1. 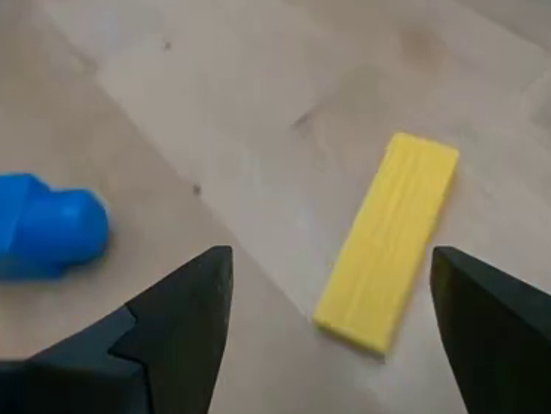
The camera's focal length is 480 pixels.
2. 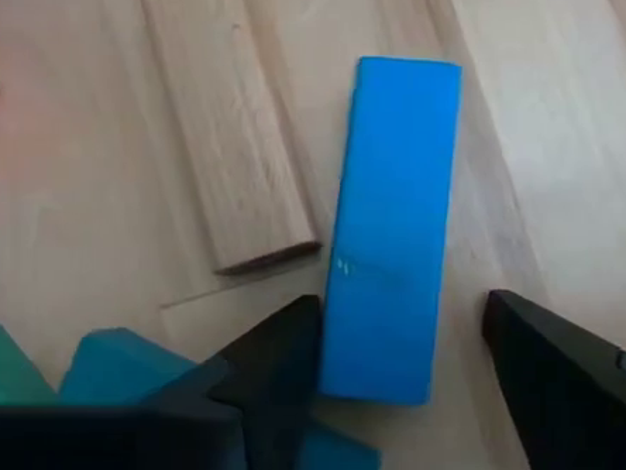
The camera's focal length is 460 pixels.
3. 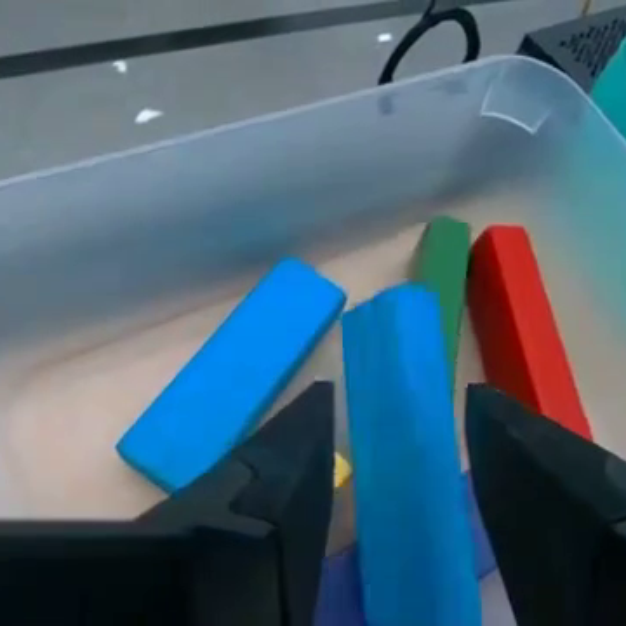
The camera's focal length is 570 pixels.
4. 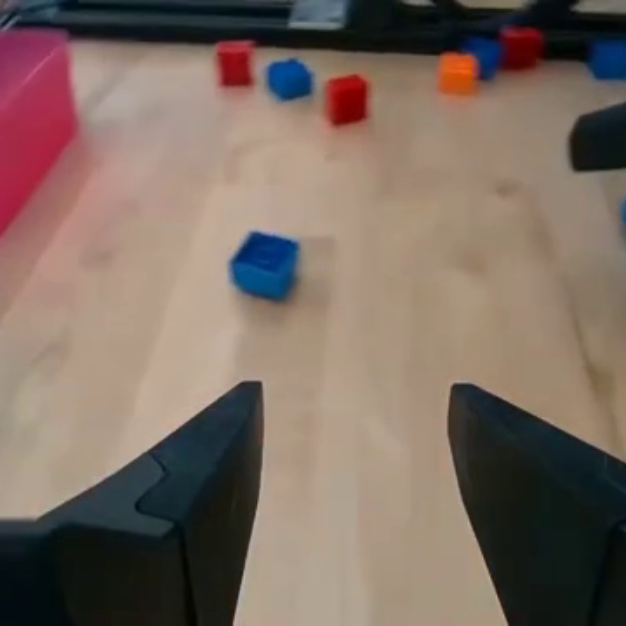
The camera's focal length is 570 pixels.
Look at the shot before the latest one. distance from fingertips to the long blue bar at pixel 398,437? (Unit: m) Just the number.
0.012
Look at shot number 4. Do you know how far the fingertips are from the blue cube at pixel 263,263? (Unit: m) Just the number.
0.227
